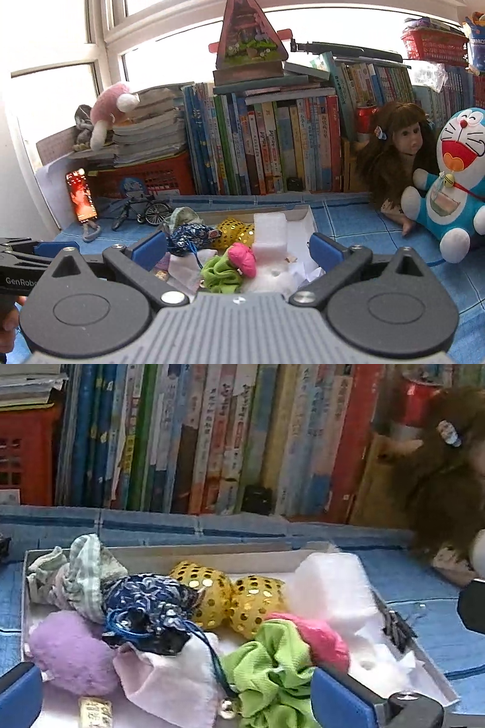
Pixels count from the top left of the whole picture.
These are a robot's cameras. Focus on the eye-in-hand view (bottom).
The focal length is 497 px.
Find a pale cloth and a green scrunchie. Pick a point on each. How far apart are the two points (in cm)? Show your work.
Pale cloth: pixel (167, 683), depth ~ 30.4 cm
Green scrunchie: pixel (273, 679), depth ~ 30.4 cm
Difference across the image ~ 6.7 cm
Depth difference = 30.4 - 30.4 = 0.0 cm
Distance = sqrt(difference across the image**2 + depth difference**2) = sqrt(6.7**2 + 0.0**2) = 6.7 cm
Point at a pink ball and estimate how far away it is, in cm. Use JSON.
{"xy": [319, 640], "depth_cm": 30.7}
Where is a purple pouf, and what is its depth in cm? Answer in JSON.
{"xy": [75, 653], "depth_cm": 32.0}
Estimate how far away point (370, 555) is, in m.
0.56
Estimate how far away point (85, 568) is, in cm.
35.8
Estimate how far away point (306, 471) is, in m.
0.61
